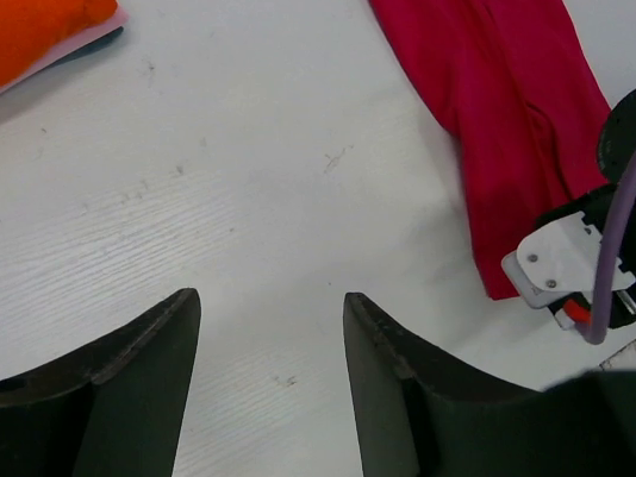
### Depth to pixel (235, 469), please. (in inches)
13.8 in

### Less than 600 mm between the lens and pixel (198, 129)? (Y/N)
Y

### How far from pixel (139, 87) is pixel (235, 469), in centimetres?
30.8 cm

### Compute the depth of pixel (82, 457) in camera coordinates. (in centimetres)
6.7 cm

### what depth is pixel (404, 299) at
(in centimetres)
41.5 cm

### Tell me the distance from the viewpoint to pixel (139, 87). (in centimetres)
36.1 cm

